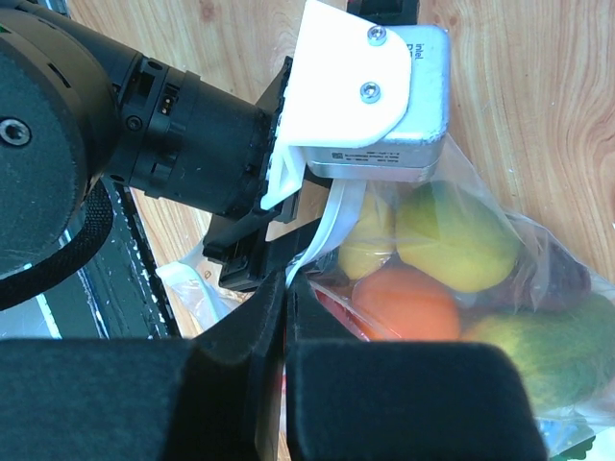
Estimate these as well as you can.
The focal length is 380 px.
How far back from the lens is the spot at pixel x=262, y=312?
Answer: The camera is 0.097 m from the spot at pixel x=262, y=312.
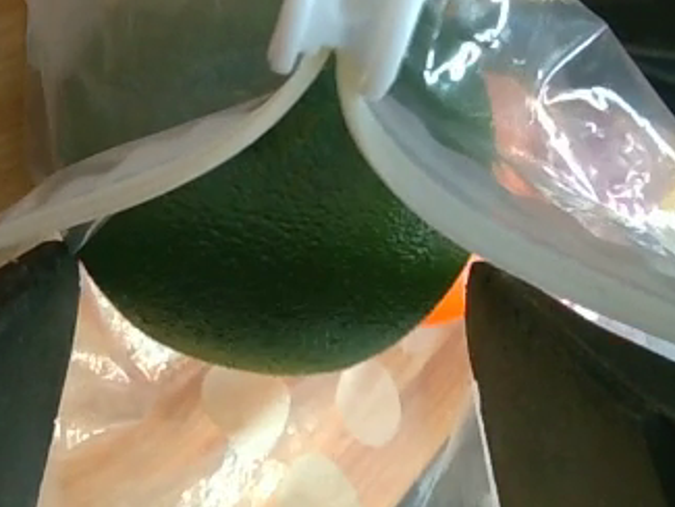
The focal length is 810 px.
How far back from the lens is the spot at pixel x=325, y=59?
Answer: The camera is 0.103 m from the spot at pixel x=325, y=59.
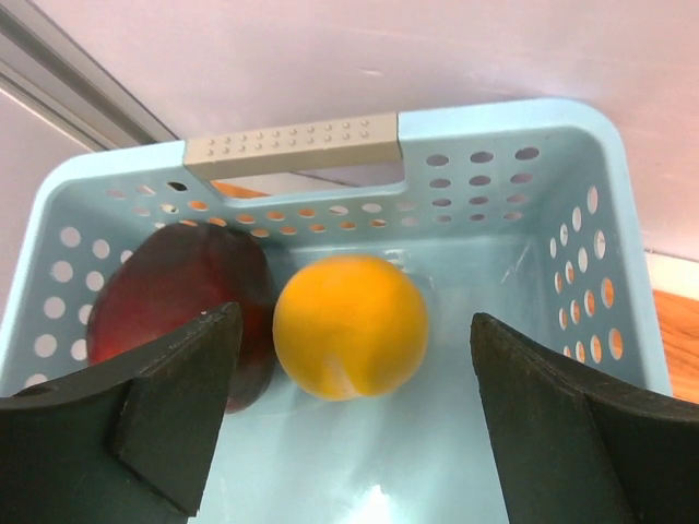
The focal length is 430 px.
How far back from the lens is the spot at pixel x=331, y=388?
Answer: The camera is 0.156 m from the spot at pixel x=331, y=388.
